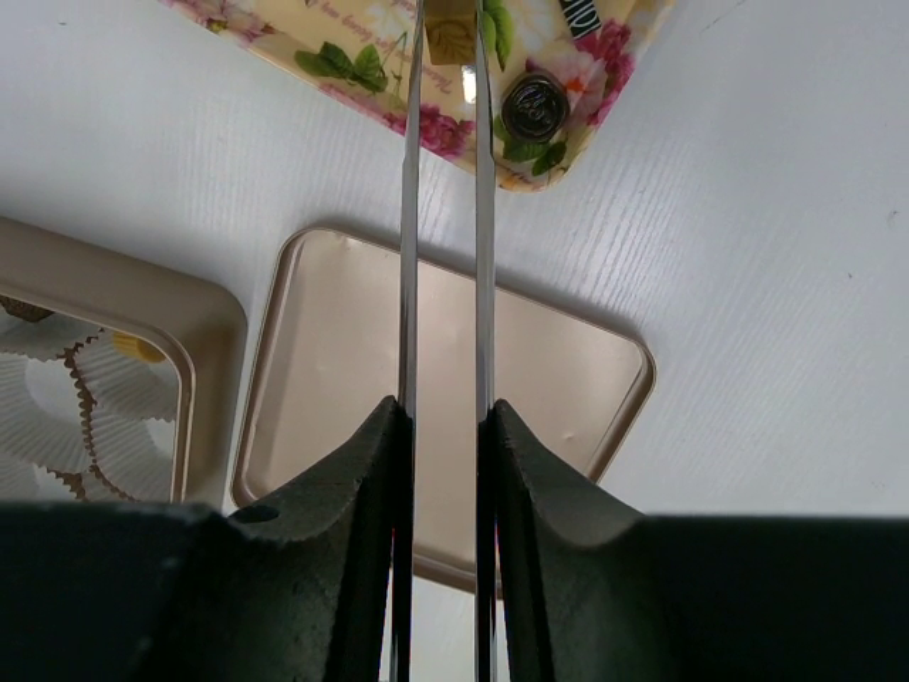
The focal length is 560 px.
(1) By how much should the gripper move forward to bring its tips level with the tan square chocolate at x=452, y=36, in millimeters?
Solution: Roughly 142 millimeters.
(2) By how much should the gripper move forward to bring its tips level with the flower-print tray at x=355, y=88, in millimeters?
Solution: Roughly 135 millimeters.
(3) By how much should the gripper move forward to bring its tips level with the dark round chocolate at x=537, y=103, in millimeters?
Solution: Roughly 123 millimeters.
(4) The flower-print tray sits on which side of the fingers, left or right?
Solution: Left.
(5) Are the gripper and the tan square chocolate at x=452, y=36 aligned to within 16 millimeters?
Solution: No.
(6) how much do we shift the wrist sideways to center the fingers on the dark round chocolate at x=537, y=103
In millimeters, please.
Solution: Right by 33 millimeters.
